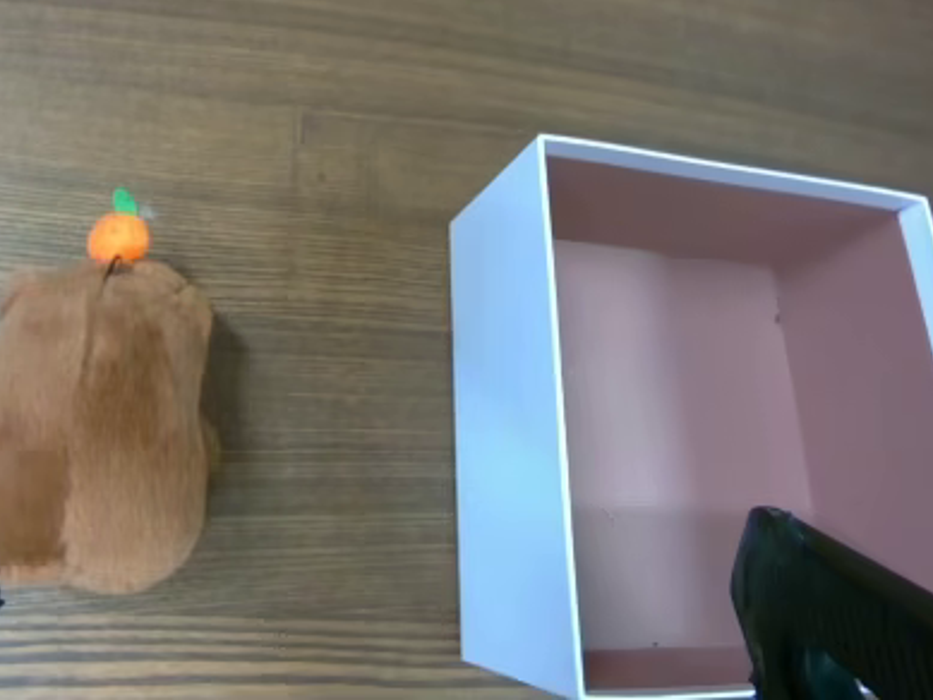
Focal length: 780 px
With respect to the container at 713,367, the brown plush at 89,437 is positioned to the left in the frame.
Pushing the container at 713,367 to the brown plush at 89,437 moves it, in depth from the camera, closer
